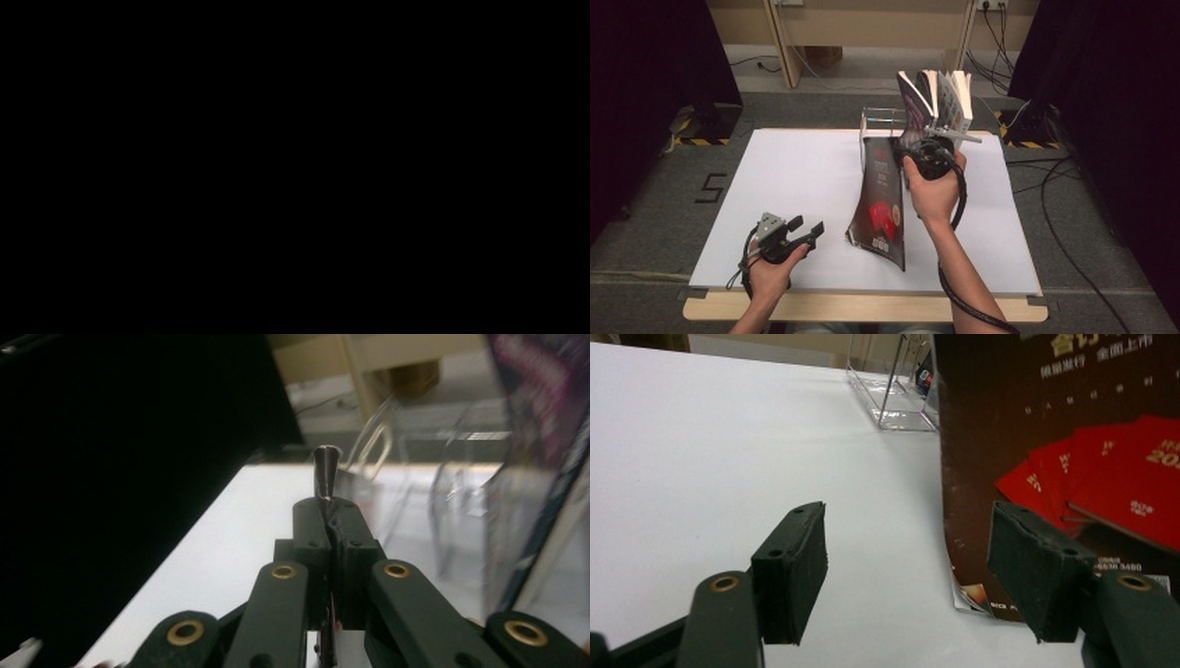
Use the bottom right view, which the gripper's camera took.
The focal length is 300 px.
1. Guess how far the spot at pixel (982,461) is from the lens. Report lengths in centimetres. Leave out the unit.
21.2
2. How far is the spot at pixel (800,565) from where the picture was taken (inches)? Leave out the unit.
2.9
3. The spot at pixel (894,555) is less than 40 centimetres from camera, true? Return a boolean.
true
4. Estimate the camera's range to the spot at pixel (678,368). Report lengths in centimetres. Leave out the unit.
33.6
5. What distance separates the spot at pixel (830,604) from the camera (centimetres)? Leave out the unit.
17.3
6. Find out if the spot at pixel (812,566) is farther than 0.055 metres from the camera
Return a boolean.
true
